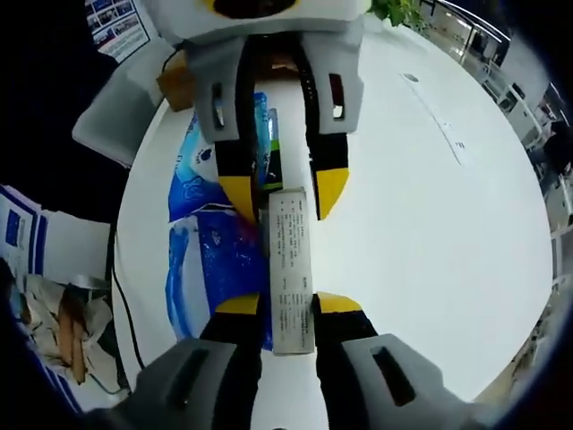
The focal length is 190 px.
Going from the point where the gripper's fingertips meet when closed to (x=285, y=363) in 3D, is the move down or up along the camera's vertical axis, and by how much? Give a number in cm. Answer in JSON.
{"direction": "down", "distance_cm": 9.4}

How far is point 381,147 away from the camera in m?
0.219

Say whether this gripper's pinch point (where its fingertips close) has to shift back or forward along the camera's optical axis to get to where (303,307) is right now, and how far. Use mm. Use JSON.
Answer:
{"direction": "back", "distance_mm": 26}

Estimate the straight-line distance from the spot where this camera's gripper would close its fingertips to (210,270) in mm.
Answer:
70

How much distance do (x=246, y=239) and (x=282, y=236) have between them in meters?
0.042

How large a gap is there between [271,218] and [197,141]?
0.512ft

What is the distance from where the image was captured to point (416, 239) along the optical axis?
0.570 feet

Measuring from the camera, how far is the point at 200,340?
0.176ft

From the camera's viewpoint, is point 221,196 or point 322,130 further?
point 221,196

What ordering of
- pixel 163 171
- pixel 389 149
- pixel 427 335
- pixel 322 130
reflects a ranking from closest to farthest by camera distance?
1. pixel 322 130
2. pixel 427 335
3. pixel 389 149
4. pixel 163 171

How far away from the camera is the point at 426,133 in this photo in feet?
0.740

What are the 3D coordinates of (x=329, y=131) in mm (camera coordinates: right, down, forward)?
(23, -45, 96)

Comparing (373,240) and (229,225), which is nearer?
(229,225)

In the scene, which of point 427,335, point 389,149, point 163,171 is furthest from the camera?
point 163,171

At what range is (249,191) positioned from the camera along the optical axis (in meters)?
0.119

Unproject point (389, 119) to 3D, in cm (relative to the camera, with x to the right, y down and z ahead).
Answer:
(16.0, -14.4, 23.8)

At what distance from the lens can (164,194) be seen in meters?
0.223

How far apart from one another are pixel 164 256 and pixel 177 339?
11.1 centimetres

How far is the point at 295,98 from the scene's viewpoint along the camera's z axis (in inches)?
10.47

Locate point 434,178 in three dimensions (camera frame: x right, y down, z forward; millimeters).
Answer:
(201, -45, 197)

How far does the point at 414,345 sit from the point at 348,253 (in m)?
0.139

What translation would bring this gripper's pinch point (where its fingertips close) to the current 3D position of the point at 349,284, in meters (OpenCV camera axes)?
(0.049, 0.015, 0.039)

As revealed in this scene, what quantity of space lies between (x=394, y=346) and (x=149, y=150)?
393 mm

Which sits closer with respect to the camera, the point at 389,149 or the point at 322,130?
the point at 322,130

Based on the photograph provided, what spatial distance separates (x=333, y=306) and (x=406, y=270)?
0.422ft

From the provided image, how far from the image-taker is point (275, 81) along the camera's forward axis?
0.291m

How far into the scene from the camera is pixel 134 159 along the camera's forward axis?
0.265m
